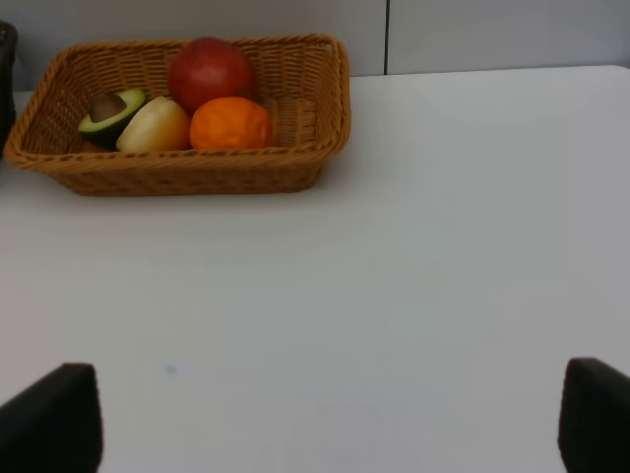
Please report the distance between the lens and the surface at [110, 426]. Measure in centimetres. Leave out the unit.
38.9
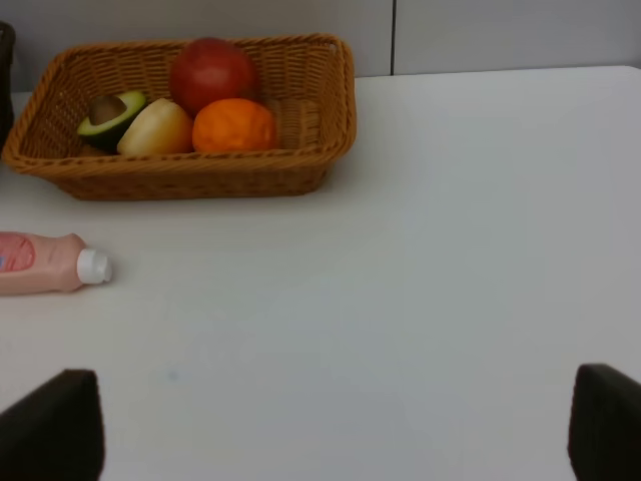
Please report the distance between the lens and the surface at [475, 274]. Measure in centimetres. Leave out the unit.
46.1
